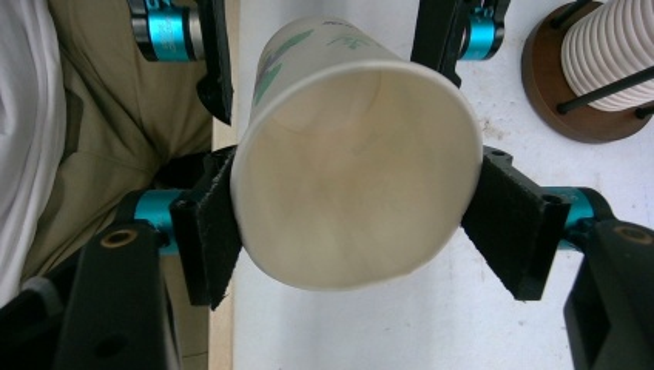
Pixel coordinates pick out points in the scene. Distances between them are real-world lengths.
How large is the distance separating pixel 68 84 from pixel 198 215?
29.0cm

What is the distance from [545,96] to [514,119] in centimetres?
2.4

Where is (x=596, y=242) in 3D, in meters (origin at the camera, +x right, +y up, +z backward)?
(0.055, -0.012, -0.068)

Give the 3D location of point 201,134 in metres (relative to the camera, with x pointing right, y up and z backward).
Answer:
(-0.134, 0.055, -0.360)

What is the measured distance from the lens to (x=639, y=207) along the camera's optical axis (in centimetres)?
24.8

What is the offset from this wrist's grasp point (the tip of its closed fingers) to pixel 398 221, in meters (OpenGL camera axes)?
(0.016, -0.004, -0.002)

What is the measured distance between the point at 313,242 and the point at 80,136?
10.62 inches

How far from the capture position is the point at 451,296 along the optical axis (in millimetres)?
225

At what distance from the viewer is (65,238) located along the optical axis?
0.270 m

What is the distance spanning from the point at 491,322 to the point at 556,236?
18.1 centimetres

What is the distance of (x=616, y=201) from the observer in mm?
246

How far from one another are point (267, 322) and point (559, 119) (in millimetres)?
244

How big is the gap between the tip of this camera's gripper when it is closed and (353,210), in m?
0.012

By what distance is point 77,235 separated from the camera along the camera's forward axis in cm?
28.1

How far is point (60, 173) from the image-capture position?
0.881ft

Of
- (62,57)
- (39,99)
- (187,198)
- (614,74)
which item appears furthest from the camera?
(62,57)

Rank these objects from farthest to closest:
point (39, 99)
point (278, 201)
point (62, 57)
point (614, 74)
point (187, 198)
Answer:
point (62, 57) > point (39, 99) > point (614, 74) > point (278, 201) > point (187, 198)

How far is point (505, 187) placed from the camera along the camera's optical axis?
0.278 ft

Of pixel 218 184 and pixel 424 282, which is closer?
pixel 218 184

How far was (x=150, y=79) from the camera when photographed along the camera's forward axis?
31.3cm

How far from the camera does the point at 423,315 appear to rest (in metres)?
0.221

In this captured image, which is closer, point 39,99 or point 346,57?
point 346,57

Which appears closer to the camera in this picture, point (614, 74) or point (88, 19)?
point (614, 74)

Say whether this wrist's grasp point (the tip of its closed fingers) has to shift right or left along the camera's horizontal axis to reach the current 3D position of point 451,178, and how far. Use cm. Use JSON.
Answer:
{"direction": "right", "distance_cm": 2.8}

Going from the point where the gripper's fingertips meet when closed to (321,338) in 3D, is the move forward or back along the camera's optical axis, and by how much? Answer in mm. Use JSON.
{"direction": "forward", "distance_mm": 100}

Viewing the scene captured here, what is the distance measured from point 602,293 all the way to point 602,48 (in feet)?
0.725

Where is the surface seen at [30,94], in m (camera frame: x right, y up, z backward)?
(-0.218, 0.067, -0.245)
